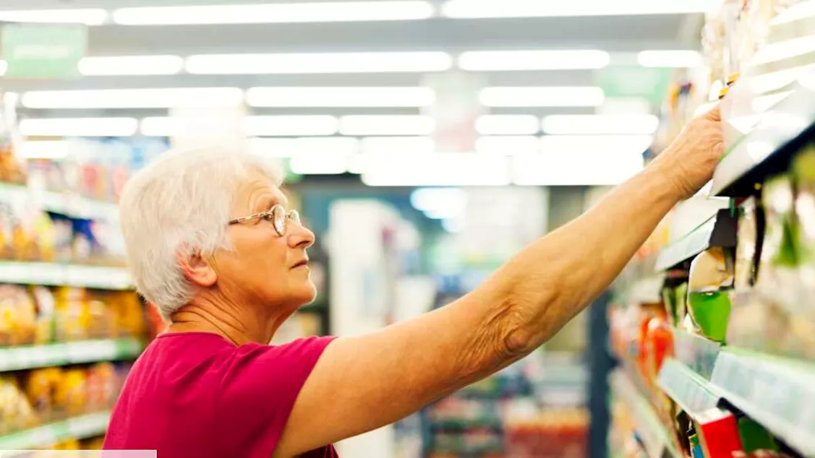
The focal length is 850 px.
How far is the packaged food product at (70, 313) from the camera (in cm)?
398.4
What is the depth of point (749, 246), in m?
1.396
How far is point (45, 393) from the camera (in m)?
3.736
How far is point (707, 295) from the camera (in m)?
1.603
